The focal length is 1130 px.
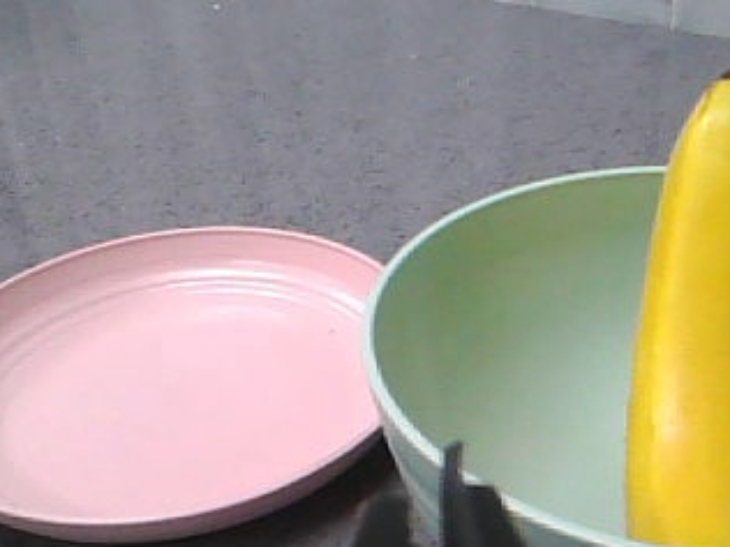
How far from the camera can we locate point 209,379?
468 mm

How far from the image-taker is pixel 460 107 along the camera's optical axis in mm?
716

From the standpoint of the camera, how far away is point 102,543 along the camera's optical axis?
394 mm

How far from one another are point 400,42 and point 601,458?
19.55 inches

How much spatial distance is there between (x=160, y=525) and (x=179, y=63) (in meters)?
0.51

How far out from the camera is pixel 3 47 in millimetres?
864

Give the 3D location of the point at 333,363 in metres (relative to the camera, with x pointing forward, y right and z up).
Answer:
(0.469, -0.013, -0.037)

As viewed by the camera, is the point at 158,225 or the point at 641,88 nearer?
the point at 158,225

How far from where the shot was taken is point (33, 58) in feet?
2.75

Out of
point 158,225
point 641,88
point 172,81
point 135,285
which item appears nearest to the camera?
point 135,285

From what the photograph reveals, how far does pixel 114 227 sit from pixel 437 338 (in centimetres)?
28.1

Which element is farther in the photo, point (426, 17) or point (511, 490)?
point (426, 17)

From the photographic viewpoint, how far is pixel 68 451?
433mm

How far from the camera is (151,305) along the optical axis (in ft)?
1.69

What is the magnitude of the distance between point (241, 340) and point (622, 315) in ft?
0.55

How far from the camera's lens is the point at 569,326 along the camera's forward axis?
0.41 m

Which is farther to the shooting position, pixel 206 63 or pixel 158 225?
pixel 206 63

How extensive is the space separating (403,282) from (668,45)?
507mm

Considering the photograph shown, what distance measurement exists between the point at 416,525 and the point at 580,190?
0.31 meters

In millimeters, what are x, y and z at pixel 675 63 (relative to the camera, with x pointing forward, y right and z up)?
(758, 209, 141)

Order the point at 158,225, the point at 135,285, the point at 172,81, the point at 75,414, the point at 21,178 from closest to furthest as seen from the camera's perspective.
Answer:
1. the point at 75,414
2. the point at 135,285
3. the point at 158,225
4. the point at 21,178
5. the point at 172,81

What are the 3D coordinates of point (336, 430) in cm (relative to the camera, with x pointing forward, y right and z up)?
(42.7, -1.1, -5.9)

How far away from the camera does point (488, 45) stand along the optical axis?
0.82 m
